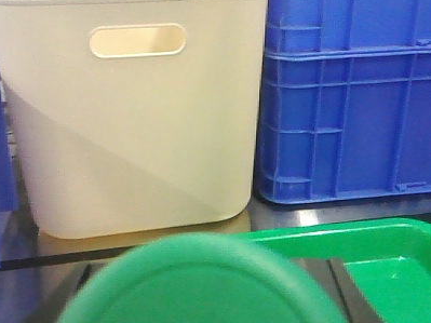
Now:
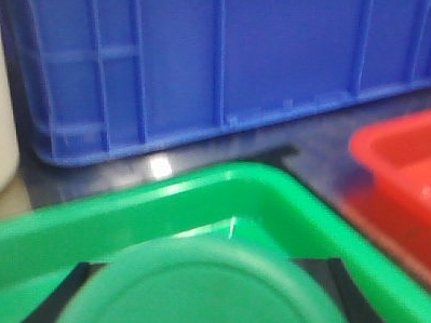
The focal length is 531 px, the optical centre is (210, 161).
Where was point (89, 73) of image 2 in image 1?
[305, 143]
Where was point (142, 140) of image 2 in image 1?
[333, 193]
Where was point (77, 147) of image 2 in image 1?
[288, 192]
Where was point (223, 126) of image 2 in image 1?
[394, 190]
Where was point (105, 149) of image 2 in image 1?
[307, 196]
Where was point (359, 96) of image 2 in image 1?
out of view
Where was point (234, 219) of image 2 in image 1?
[400, 257]
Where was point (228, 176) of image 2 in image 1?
[398, 224]
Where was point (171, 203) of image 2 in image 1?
[358, 238]
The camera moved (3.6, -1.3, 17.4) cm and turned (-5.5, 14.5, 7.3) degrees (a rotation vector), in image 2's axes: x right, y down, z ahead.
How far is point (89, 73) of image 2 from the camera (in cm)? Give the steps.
Same point in image 1: (305, 143)
Lens distortion: small
With the camera's turn undone = (305, 143) rotated by (5.5, -14.5, -7.3) degrees = (164, 89)
Shift in x = 164 - 89 = 75 px
Pixels from centre = 164 - 210 = -46 px
Depth = (focal length * move right - pixels from centre * move ahead) / shift = (531 * 3.6 - (-46) * 17.4) / 75 = (1911.6 - (-800.4)) / 75 = 2712 / 75 = 36.2 cm
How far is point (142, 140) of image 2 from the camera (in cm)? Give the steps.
Same point in image 1: (333, 193)
Lens distortion: small
With the camera's turn undone = (333, 193) rotated by (5.5, -14.5, -7.3) degrees = (196, 135)
Shift in x = 196 - 142 = 54 px
Pixels from centre = 196 - 210 = -14 px
Depth = (focal length * move right - pixels from centre * move ahead) / shift = (531 * 3.6 - (-14) * 17.4) / 54 = (1911.6 - (-243.6)) / 54 = 2155.2 / 54 = 39.9 cm
